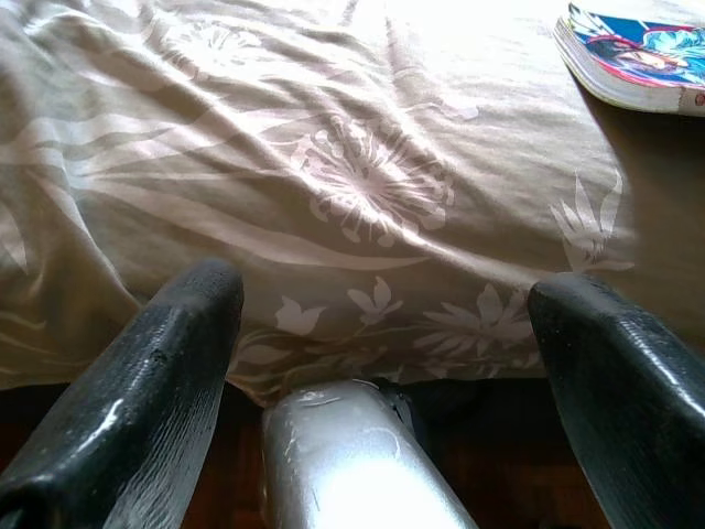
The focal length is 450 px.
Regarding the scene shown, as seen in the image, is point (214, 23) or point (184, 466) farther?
point (214, 23)

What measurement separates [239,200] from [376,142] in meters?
0.08

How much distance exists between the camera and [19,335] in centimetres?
23.3

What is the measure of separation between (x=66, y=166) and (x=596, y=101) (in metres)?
0.30

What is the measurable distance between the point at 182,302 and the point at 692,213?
289mm

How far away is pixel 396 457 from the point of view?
0.18m

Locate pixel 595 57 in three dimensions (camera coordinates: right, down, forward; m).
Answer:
(0.155, -0.132, 0.281)

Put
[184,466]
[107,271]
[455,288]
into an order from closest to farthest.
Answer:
[184,466]
[107,271]
[455,288]

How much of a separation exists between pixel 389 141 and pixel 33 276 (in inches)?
7.52

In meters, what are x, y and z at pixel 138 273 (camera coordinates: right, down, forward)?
(-0.107, 0.005, 0.217)

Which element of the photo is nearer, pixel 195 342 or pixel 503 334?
pixel 195 342

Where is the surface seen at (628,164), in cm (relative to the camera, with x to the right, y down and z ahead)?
(16.1, -5.7, 25.5)

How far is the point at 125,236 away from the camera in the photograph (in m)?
0.21

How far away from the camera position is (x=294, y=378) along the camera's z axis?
0.31 metres

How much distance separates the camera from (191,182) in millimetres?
218

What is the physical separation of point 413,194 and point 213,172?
4.07 inches

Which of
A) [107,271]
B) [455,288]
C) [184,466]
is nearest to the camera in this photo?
[184,466]

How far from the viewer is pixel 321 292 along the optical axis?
23.9 centimetres

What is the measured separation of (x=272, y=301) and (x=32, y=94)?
0.500ft

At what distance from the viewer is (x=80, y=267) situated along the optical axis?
211mm

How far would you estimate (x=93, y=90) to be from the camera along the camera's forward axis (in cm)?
22.6

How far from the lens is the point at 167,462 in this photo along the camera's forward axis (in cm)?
6.3
